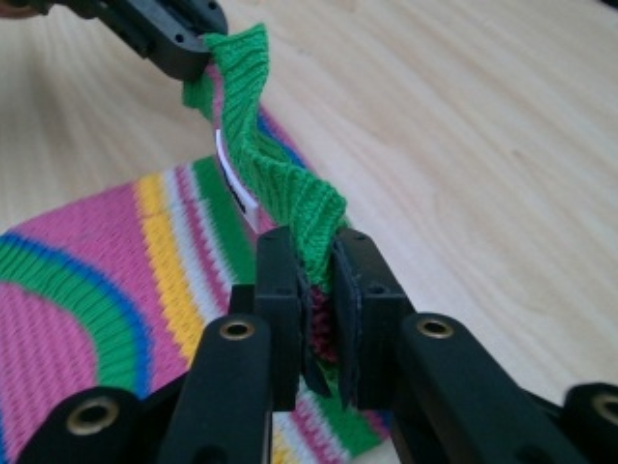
Measure how far point <379, 87> and the white label at pixel <236, 182> are from each other. Roughly is fine. About 18 centimeters
Figure out the depth difference between the white label at pixel <236, 182> and the closer point <300, 261>
Roughly is fine. About 3 centimeters
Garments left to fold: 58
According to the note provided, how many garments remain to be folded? There are 58 garments left to fold.
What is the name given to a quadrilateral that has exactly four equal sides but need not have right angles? A rhombus
If you measured straight from point <116, 169> to point <253, 329> with a ruler, what would you get? Roughly is fine. About 20 centimeters
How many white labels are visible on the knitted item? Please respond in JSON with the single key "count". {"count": 1}
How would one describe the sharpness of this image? Somewhat soft and slightly blurry
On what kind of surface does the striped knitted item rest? On a pale wood-grain surface
